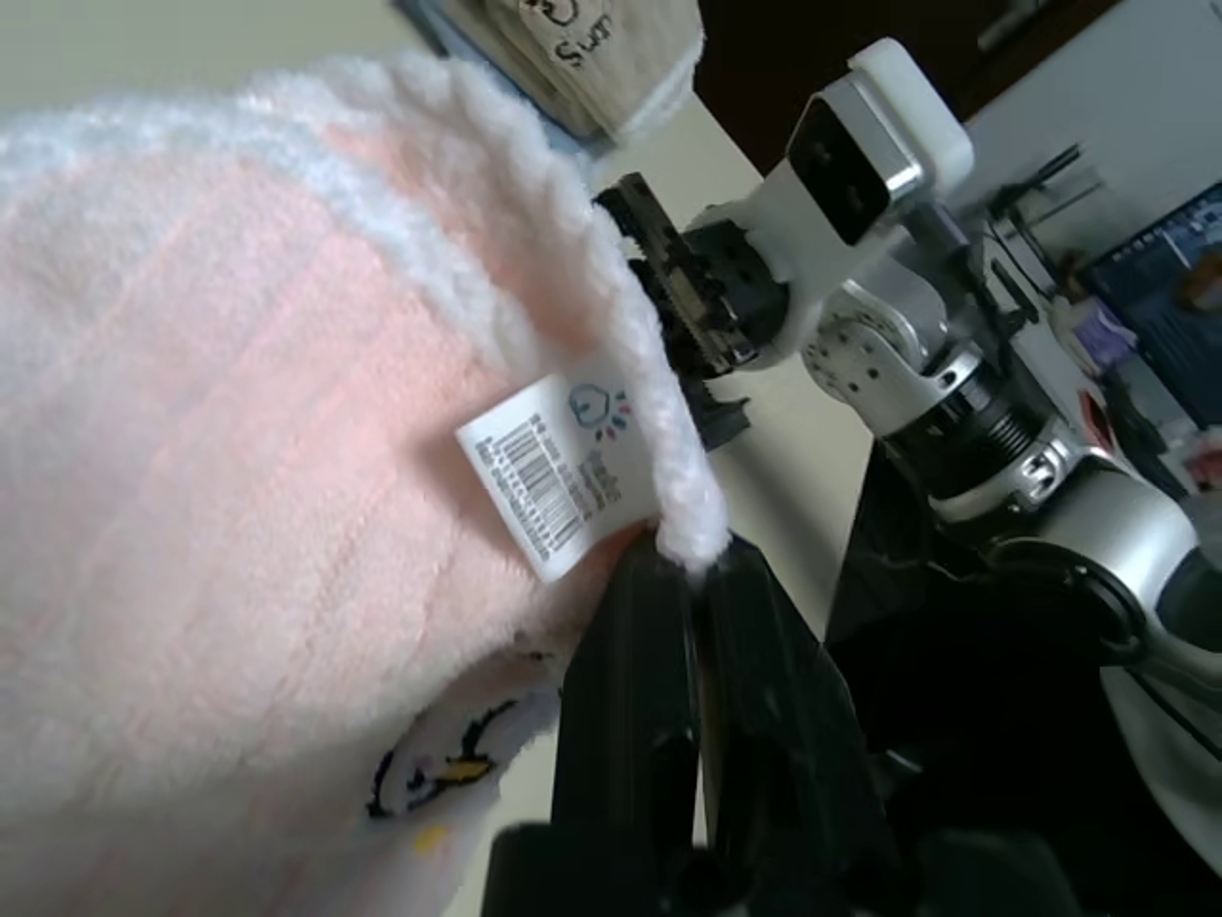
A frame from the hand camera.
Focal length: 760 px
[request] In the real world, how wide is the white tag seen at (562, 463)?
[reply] 2.5 cm
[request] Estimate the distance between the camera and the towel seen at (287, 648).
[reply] 10.6 cm
